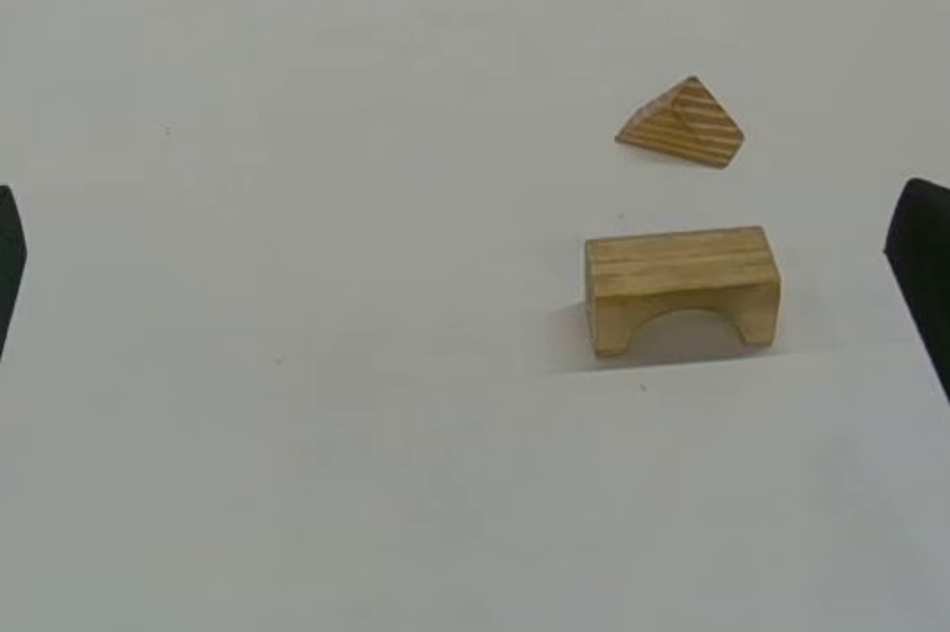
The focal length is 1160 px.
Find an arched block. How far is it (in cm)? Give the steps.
Location: (683, 290)
Edges: (585, 299), (781, 285)
Size in pixels = √((781 − 585)² + (299 − 285)²) = 196 px
Physical size ≈ 6.3 cm
Depth = focal length × physical size ÷ size in pixels = 1160 × 6.3 ÷ 196 = 37.3 cm
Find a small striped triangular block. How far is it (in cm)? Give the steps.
Location: (683, 125)
Edges: (643, 105), (742, 132)
Size in pixels = √((742 − 643)² + (132 − 105)²) = 103 px
Physical size ≈ 4.1 cm
Depth = focal length × physical size ÷ size in pixels = 1160 × 4.1 ÷ 103 = 46.2 cm
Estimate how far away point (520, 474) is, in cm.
36.1
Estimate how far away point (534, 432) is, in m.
0.373
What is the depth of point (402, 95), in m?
0.533
